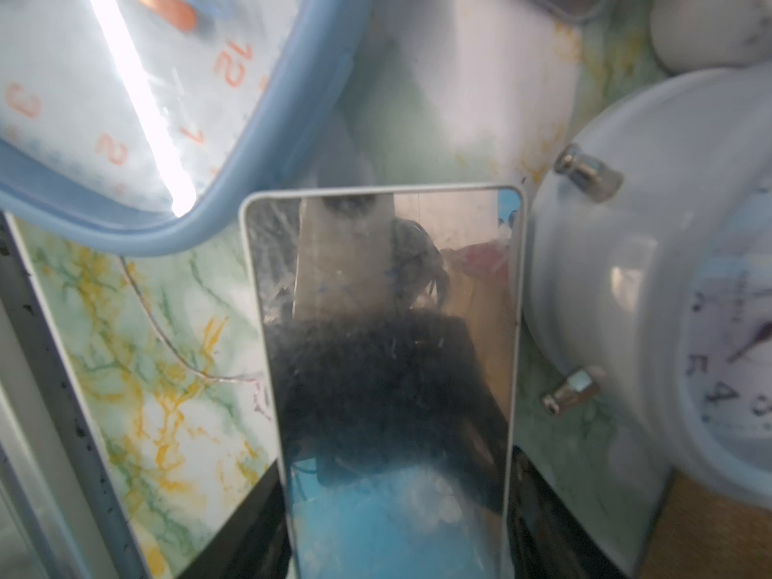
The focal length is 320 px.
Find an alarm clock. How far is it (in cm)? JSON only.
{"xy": [680, 282], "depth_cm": 5.1}
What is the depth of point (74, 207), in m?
0.078
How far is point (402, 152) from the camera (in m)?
0.091
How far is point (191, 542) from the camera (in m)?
0.126
